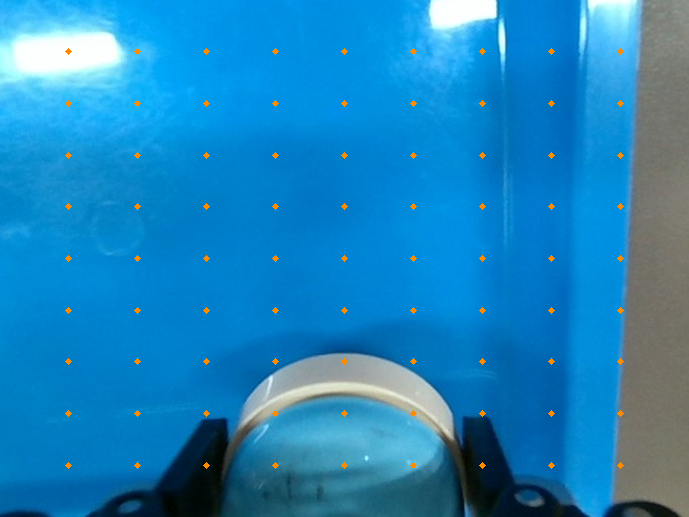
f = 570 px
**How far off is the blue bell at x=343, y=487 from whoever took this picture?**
Close to 0.120 m.

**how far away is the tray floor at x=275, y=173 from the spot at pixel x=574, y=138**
Best guess: 0.081 m.

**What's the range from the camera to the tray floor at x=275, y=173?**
Its depth is about 0.163 m.

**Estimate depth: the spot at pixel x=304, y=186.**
The camera is 0.163 m from the spot at pixel x=304, y=186.

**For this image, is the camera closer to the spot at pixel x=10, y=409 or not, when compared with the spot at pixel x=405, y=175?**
No.

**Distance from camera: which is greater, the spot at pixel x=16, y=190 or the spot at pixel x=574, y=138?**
The spot at pixel x=16, y=190 is further away.

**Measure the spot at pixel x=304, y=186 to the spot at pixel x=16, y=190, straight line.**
They're about 0.084 m apart.

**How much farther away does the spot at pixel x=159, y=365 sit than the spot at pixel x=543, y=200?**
By about 0.034 m.

